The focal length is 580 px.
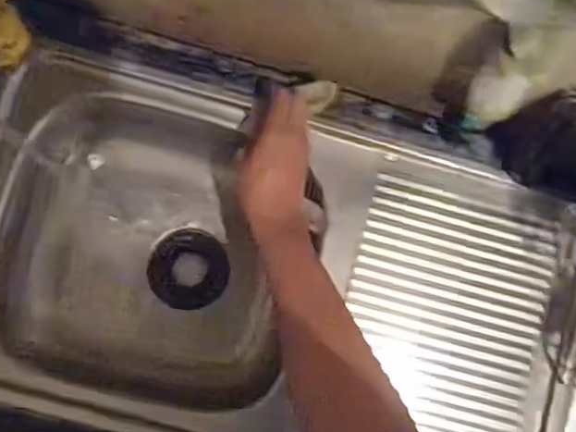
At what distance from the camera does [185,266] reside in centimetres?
78.0

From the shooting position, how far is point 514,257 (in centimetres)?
74.7

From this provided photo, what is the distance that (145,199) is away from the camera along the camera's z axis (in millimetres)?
781

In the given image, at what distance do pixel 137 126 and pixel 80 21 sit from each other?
0.444 ft

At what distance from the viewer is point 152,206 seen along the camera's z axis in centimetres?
78.3

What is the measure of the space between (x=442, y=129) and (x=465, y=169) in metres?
0.06

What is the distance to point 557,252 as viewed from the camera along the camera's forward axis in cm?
70.9

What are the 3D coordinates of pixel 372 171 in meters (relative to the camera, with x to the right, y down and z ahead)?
(0.095, -0.046, 0.675)

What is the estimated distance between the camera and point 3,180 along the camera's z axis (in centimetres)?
69.4

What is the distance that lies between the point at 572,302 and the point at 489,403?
0.529ft

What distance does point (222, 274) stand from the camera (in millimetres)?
783

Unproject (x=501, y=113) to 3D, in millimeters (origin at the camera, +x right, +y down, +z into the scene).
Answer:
(224, -104, 633)

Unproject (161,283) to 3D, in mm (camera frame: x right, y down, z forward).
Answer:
(-172, 94, 770)

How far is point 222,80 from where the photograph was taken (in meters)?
0.76

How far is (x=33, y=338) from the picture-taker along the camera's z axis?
0.69 metres

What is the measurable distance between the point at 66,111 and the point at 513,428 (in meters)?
0.68

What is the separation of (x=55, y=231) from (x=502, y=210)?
22.32 inches

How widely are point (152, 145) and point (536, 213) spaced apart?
50.4 cm

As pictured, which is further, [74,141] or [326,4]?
[74,141]

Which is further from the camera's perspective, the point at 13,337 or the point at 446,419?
the point at 446,419

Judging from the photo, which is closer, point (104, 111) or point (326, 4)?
point (326, 4)
